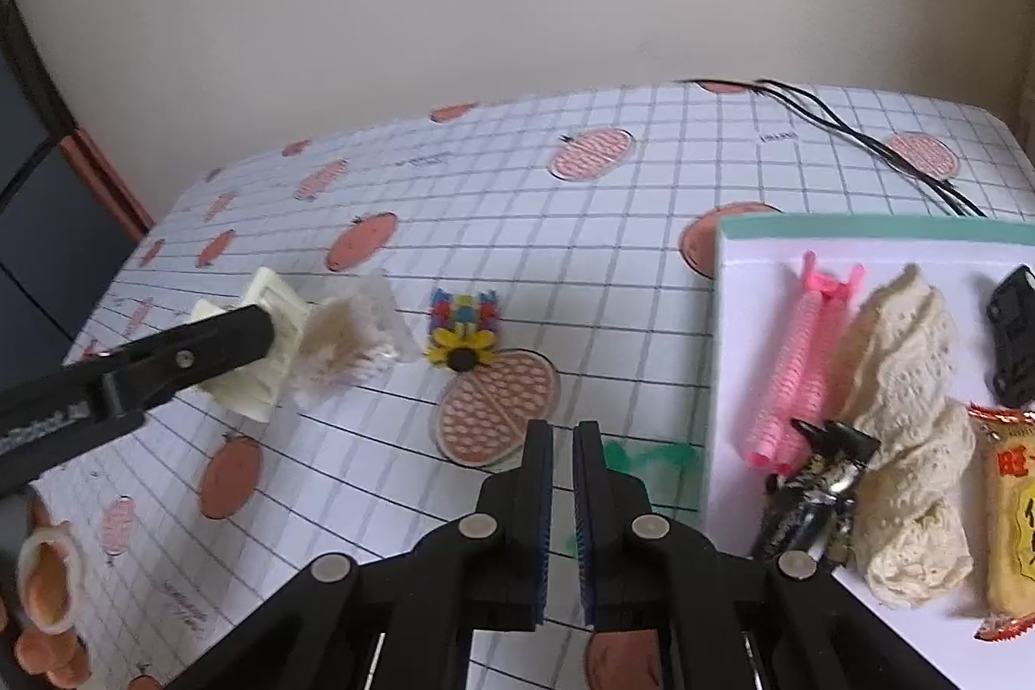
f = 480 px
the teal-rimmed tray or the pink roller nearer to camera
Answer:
pink roller
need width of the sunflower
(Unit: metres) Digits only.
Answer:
0.036
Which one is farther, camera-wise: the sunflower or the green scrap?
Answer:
sunflower
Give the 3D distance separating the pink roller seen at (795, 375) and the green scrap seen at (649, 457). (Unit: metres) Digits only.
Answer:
0.072
